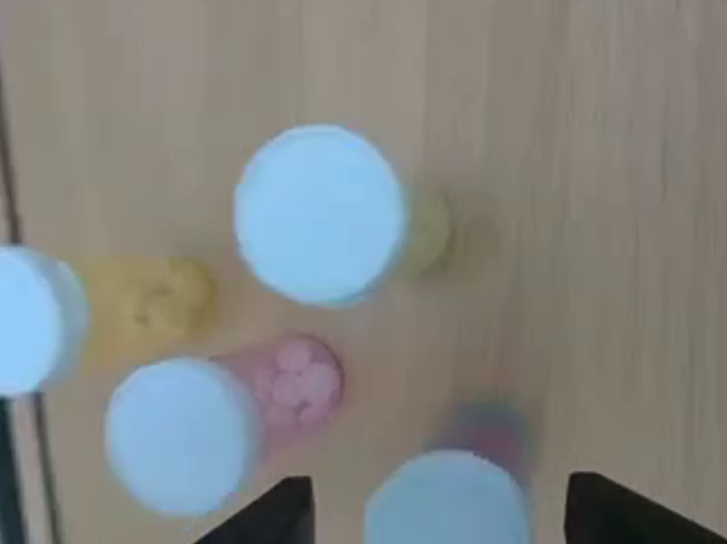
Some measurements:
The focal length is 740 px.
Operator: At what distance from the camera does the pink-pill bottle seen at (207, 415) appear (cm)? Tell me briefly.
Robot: About 11.8 cm from the camera.
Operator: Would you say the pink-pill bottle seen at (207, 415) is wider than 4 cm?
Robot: No
